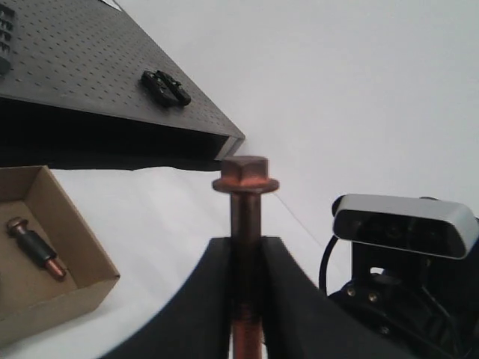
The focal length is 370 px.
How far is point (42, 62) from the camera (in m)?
0.537
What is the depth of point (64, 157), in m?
0.521
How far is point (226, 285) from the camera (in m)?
0.091
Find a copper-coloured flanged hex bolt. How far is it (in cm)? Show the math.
Location: (32, 244)
Edge pixels: (10, 219), (63, 279)
Apparent size = √((63 − 10)² + (279 − 219)²) = 80 px
Real size ≈ 7.5 cm
Distance = focal length × real size ÷ apparent size = 370 × 7.5 ÷ 80 = 34.7 cm
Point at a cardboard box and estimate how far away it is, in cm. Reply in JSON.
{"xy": [93, 277], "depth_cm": 34.5}
